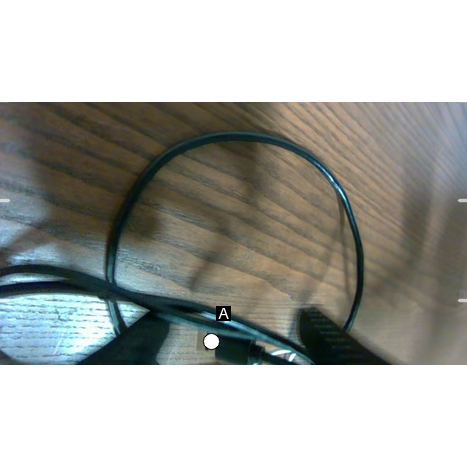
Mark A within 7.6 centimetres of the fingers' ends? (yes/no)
yes
